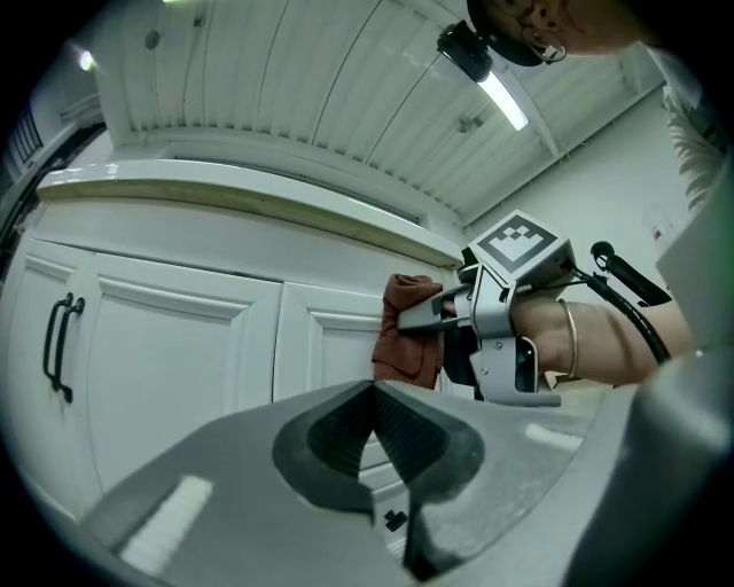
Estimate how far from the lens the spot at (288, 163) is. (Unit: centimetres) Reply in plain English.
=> The distance from the camera to the spot at (288, 163) is 160 centimeters.
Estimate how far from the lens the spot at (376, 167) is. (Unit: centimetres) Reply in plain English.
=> The distance from the camera to the spot at (376, 167) is 198 centimeters.
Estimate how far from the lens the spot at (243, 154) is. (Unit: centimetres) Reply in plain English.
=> The distance from the camera to the spot at (243, 154) is 138 centimeters.
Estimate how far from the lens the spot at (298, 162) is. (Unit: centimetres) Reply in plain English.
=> The distance from the camera to the spot at (298, 162) is 162 centimeters.
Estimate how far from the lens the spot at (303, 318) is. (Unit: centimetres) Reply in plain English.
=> The distance from the camera to the spot at (303, 318) is 19 centimeters.
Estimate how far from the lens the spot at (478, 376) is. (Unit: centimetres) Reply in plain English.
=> The distance from the camera to the spot at (478, 376) is 12 centimeters.
